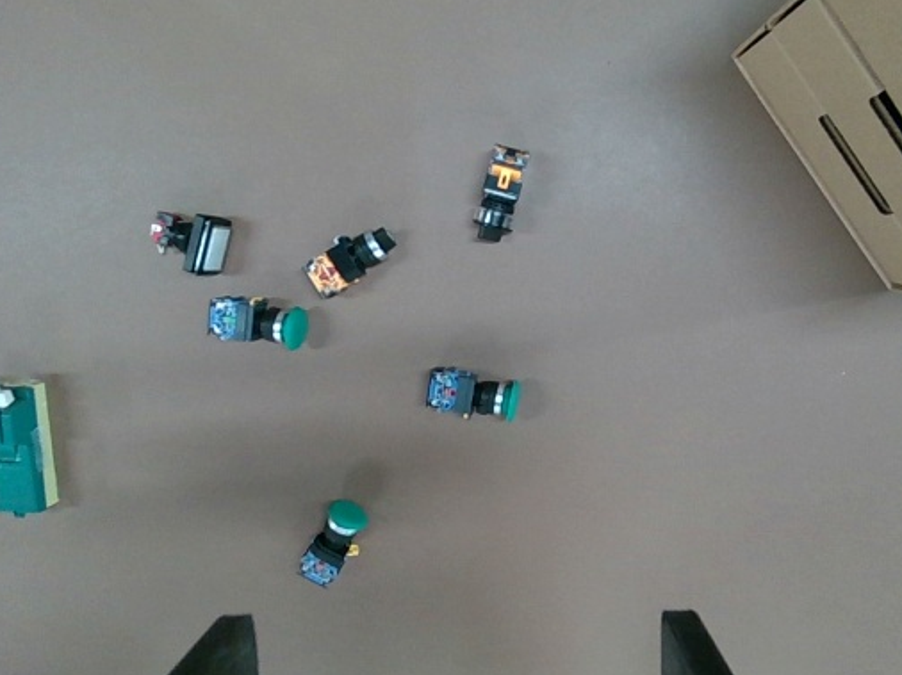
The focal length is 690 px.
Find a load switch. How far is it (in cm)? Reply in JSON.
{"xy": [11, 447], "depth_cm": 61.4}
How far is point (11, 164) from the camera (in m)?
0.603
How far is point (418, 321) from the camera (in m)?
0.618
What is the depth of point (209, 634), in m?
0.137
